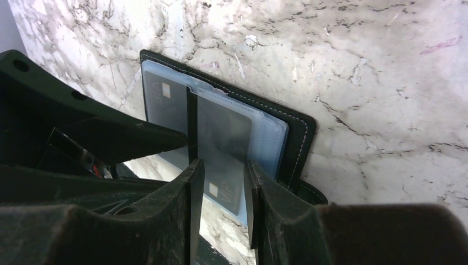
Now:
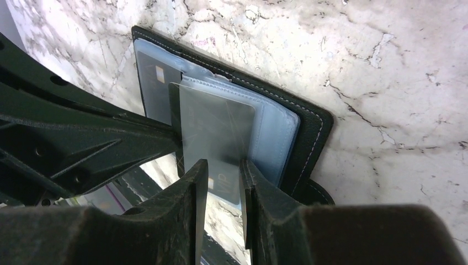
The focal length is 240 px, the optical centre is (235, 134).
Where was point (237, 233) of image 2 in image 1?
[240, 243]
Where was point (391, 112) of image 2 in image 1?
[372, 122]
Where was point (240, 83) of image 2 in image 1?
[239, 98]
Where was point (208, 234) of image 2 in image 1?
[212, 246]
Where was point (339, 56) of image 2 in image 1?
[326, 76]
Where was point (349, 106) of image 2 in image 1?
[337, 118]
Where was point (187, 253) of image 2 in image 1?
on the gripper
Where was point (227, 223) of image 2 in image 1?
[231, 234]
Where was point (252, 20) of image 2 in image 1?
[251, 47]
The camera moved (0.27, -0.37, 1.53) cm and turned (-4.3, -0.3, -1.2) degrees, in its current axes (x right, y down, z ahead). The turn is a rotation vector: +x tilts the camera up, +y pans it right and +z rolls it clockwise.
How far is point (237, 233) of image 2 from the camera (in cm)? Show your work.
In image 1: (240, 243)
Lens distortion: small
Without the rotation = (240, 243) rotated by (4.3, 0.3, 1.2) degrees = (239, 222)
Parallax in y = 222 - 233 = -11 px
Pixels from centre = 222 - 134 = 88 px
Depth = (focal length · move down - pixels from centre · move ahead) / parallax = (240 · (-0.37) - 88 · 1.53) / (-11) = (-88.8 - 134.64) / (-11) = -223.44 / (-11) = 20.3 cm
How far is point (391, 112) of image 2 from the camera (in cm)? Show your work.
In image 1: (372, 122)
Lens distortion: small
Without the rotation = (372, 122) rotated by (4.3, 0.3, 1.2) degrees = (375, 107)
Parallax in x = 375 - 391 = -16 px
Pixels from centre = 375 - 235 = 140 px
Depth = (focal length · move right - pixels from centre · move ahead) / parallax = (240 · 0.27 - 140 · 1.53) / (-16) = (64.8 - 214.2) / (-16) = -149.4 / (-16) = 9.3 cm
